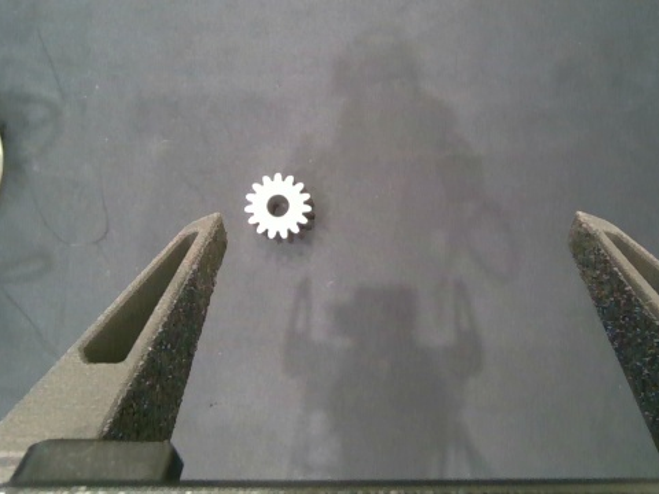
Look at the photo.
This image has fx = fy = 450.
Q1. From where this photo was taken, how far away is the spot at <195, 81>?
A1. 32.4 cm.

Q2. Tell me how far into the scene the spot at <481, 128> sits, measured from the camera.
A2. 30.8 cm.

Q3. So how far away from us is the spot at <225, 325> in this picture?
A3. 30.8 cm.

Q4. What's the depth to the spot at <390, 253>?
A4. 30.5 cm.

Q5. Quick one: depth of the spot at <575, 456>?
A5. 28.6 cm.

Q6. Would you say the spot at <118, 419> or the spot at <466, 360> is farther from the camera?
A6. The spot at <466, 360>.

